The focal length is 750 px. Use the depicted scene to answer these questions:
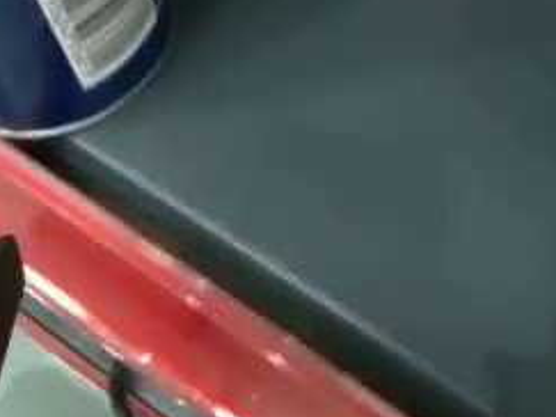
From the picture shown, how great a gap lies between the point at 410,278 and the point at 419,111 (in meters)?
0.041

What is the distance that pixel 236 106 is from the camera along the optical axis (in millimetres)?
182

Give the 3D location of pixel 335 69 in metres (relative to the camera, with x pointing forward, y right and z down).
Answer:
(0.185, 0.014, -0.032)

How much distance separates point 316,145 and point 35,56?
0.064 m

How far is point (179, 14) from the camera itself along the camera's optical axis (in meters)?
0.195

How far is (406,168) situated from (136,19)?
6.8cm

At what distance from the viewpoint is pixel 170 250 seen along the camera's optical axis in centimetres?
17.4

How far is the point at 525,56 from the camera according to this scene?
184 mm

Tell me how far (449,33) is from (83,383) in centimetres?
95.1

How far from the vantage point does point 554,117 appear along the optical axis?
0.177 metres

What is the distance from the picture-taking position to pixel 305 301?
0.534 feet

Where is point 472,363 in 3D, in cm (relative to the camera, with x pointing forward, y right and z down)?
(15.4, 4.0, 3.2)

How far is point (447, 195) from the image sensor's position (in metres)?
0.170

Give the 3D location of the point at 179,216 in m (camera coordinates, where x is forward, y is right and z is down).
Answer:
(0.172, -0.022, 0.002)

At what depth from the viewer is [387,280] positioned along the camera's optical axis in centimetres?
16.2

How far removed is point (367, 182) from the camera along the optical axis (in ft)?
0.566

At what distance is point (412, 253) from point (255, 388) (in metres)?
0.048

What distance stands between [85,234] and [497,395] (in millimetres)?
102
